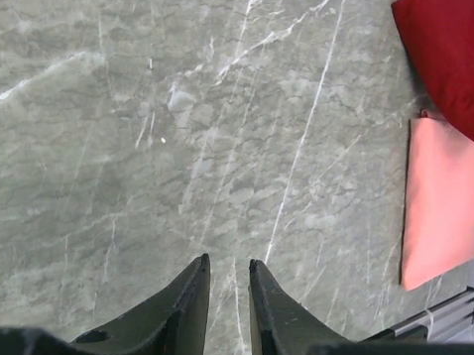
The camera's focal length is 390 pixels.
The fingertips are 163 mm off the table.
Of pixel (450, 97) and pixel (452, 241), pixel (452, 241) is lower.
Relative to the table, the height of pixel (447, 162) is 28 mm.
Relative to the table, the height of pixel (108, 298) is 0 mm.
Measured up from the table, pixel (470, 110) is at 70 mm.
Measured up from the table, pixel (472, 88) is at 67 mm.
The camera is 280 mm above the table.
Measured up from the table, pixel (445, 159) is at 28 mm.
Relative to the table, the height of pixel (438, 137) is 27 mm.
